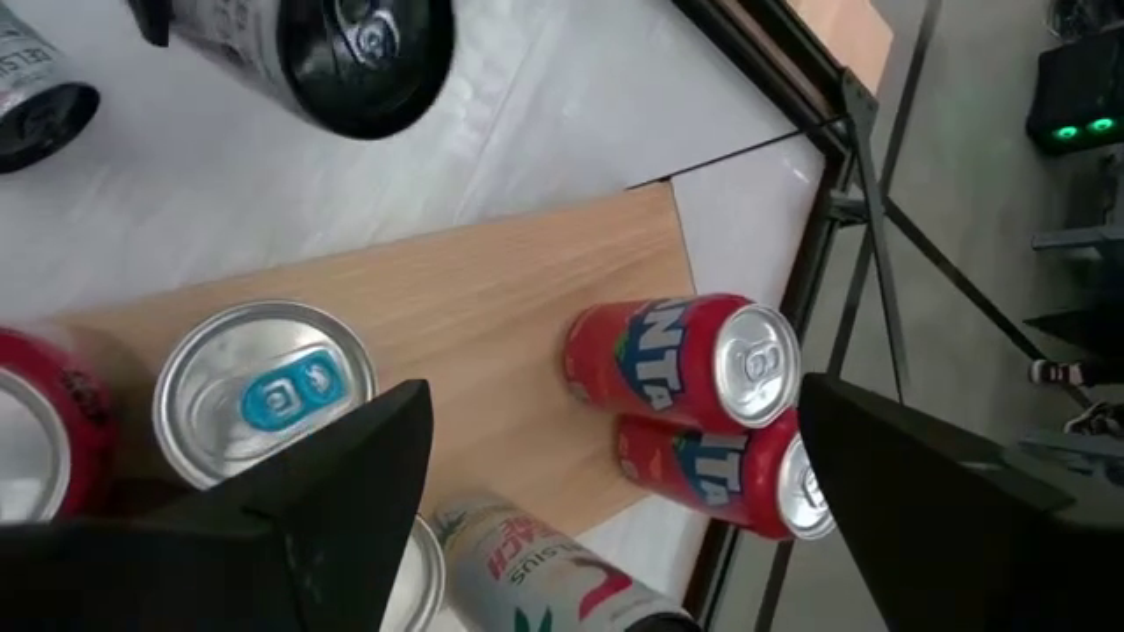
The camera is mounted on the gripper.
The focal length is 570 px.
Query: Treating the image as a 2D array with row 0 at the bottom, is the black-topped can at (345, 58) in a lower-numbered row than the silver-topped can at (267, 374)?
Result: No
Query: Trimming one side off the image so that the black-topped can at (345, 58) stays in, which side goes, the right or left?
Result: Right
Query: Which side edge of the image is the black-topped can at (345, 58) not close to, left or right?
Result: Right
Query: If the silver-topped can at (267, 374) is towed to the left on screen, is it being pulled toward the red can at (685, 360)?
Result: No
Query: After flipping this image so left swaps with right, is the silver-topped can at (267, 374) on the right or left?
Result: Right
